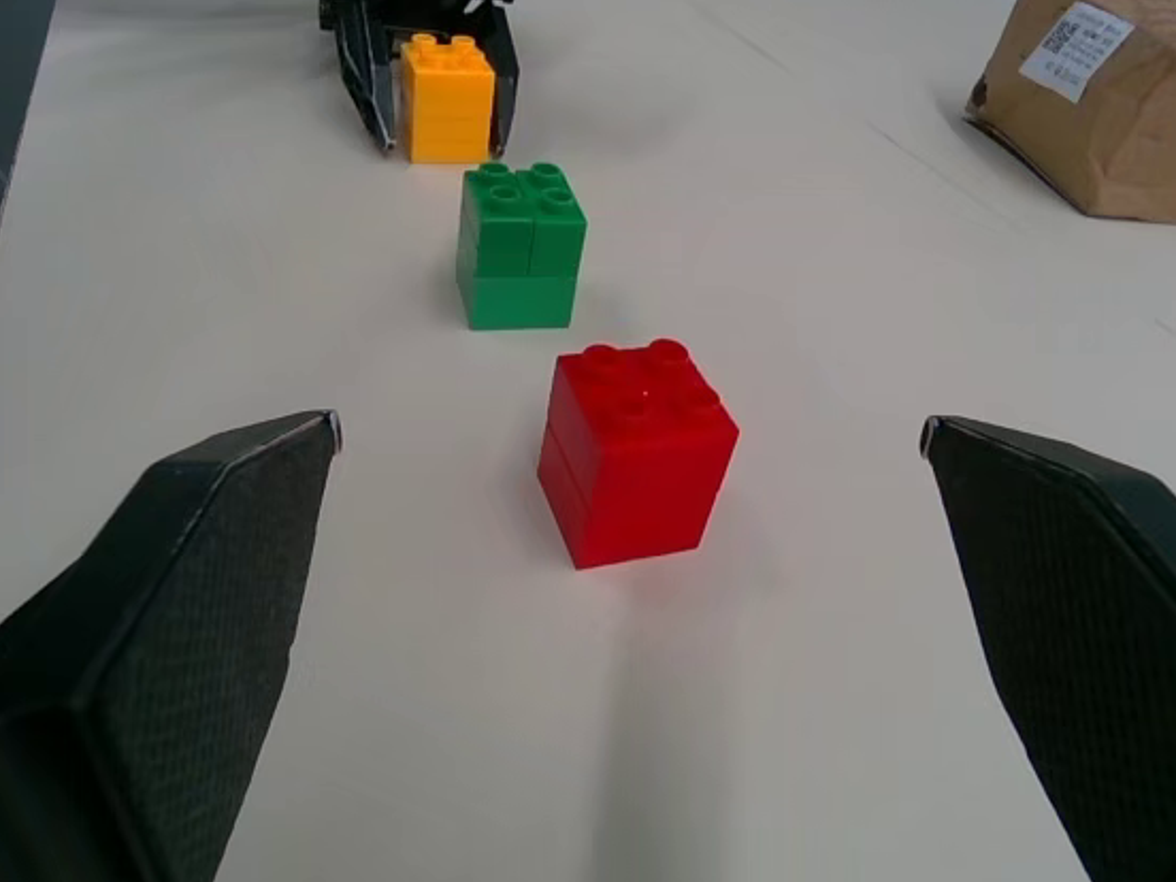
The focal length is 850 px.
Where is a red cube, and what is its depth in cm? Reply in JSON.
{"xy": [642, 437], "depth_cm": 17.2}
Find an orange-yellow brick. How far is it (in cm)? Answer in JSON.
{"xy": [448, 77], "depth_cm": 31.1}
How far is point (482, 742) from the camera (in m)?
0.156
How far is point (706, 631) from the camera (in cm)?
18.4
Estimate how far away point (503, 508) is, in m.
0.203
